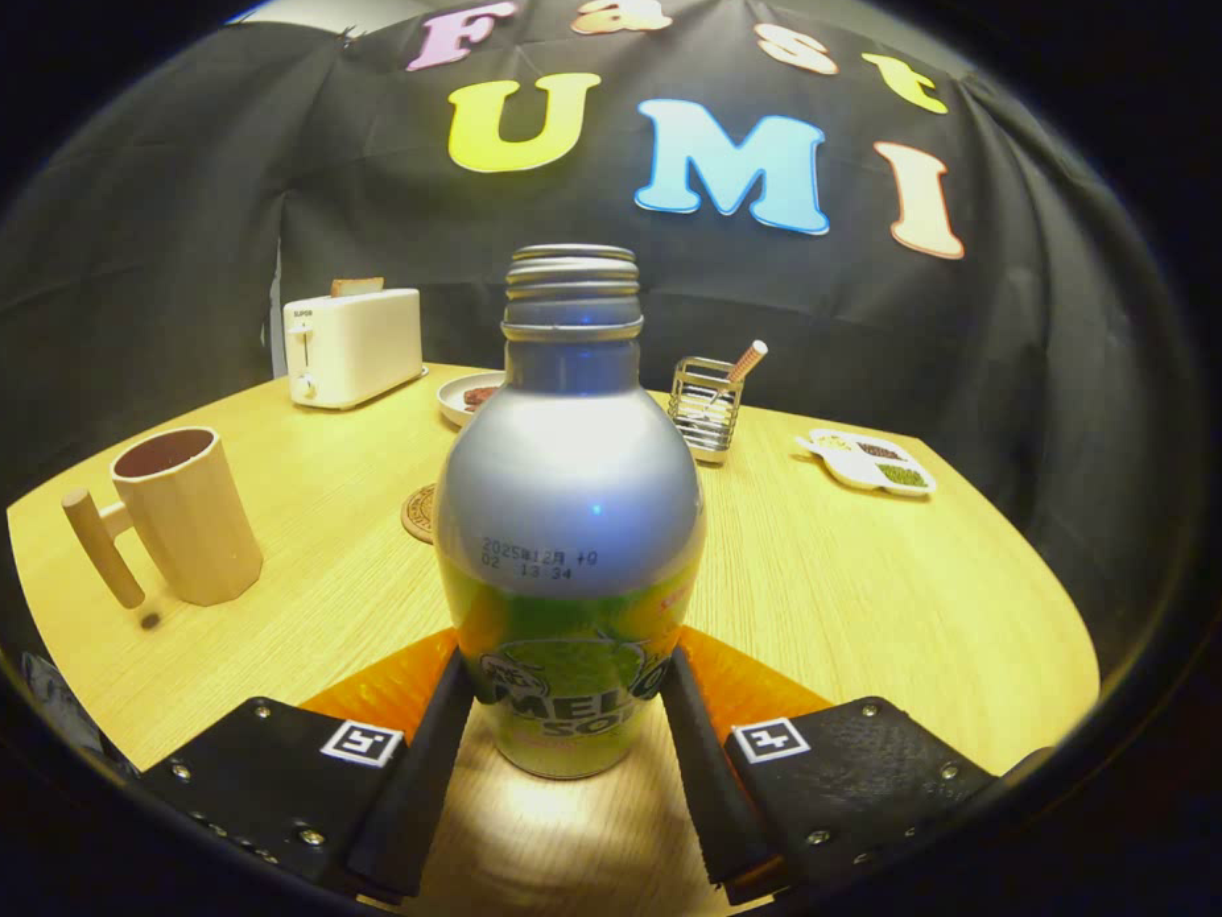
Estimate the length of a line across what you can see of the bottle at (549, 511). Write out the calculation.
True size ≈ 5.7 cm
Opposite edges: (437, 511), (702, 511)
Apparent size = 702 - 437 = 265 px
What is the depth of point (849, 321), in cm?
57.1
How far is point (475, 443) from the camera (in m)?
0.087
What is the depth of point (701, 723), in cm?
8.2
